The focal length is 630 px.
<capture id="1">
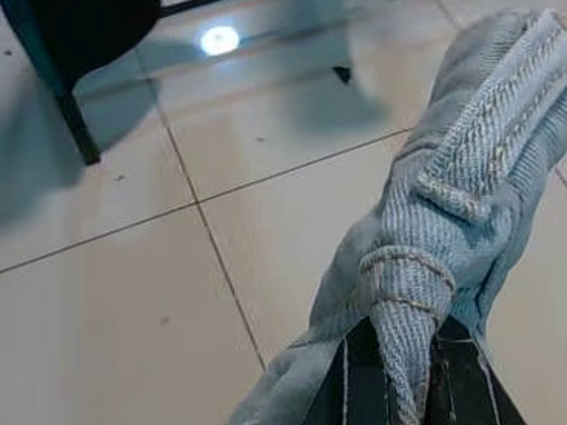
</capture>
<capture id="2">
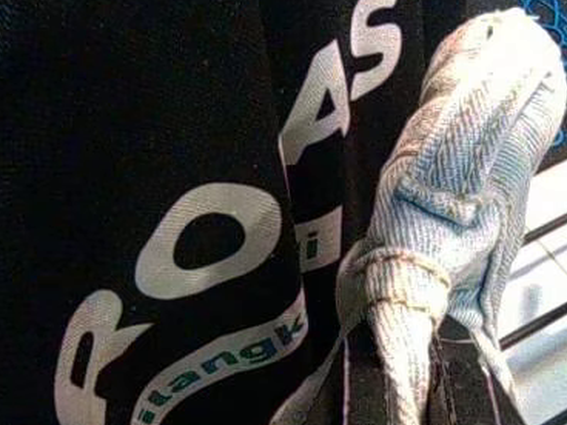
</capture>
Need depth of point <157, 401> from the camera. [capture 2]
roughly 190 millimetres
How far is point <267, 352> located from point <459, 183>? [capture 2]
roughly 137 millimetres
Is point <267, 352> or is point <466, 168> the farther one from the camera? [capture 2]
point <267, 352>
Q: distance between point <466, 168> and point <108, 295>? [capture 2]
roughly 96 millimetres
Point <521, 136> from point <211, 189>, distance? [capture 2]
roughly 77 millimetres
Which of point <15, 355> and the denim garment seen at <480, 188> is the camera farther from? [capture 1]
point <15, 355>
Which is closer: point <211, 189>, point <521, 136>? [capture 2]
point <521, 136>
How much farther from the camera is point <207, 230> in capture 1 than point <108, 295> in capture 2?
802 millimetres
